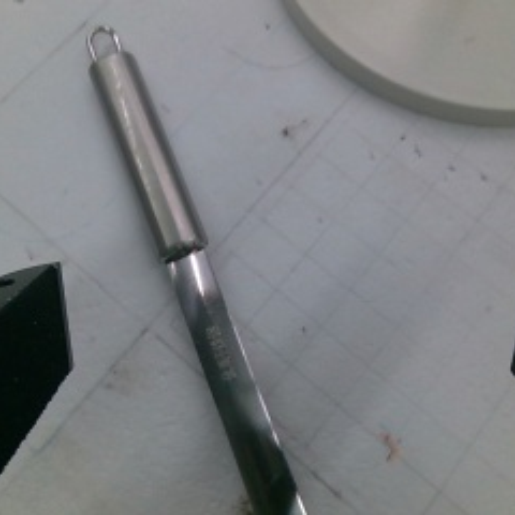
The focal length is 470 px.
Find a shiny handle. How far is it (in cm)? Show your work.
Pixel: (177, 228)
Edge pixels: (123, 149), (163, 134)
Size in the image = √((163 - 123)² + (149 - 134)²) = 43 px
True size ≈ 1.9 cm
Depth = focal length × true size / size in the image = 470 × 1.9 / 43 = 20.8 cm
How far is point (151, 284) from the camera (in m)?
0.197
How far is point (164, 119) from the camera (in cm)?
21.7
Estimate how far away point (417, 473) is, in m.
0.176
